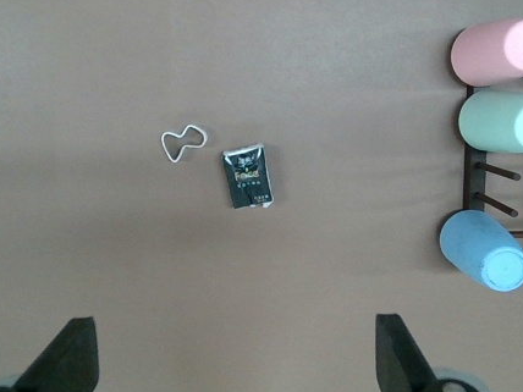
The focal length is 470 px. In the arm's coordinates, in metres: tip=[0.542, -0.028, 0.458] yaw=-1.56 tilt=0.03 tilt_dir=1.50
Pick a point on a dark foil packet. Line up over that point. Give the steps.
Dark foil packet: at (247, 176)
Going straight down, the gripper lands at: (265, 157)
Error right in the picture ≈ -0.023 m
Error up in the picture ≈ -0.020 m
Picture right, in the arm's axes = (cos(yaw), sin(yaw)) = (cos(-1.56), sin(-1.56)) = (0.011, -1.000)
Picture up, in the arm's axes = (-sin(yaw), cos(yaw)) = (1.000, 0.011)
Move = error right · picture right + error up · picture up = -0.023 · (0.011, -1.000) + (-0.020) · (1.000, 0.011) = (-0.020, 0.023) m
Goal = tip + move = (0.542, -0.028) + (-0.020, 0.023) = (0.522, -0.005) m
Length of the move = √((-0.020)² + 0.023²) = 0.030 m
Lined up before the move (within 0.02 m)? 0.030 ≥ 0.02, so no
